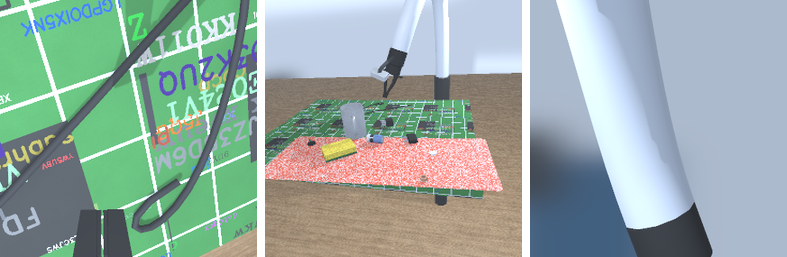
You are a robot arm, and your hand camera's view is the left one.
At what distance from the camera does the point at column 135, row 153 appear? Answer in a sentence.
I'd estimate 194 millimetres.
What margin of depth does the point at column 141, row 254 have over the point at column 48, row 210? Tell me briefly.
Around 39 millimetres deeper.
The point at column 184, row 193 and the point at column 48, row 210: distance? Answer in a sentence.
It comes to 84 millimetres.
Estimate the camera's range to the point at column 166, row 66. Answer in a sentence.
It's 183 millimetres away.
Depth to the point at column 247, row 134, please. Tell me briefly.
223 millimetres from the camera.
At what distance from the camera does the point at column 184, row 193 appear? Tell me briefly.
Estimated at 215 millimetres.
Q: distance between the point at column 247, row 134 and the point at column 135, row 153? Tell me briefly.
Around 77 millimetres.
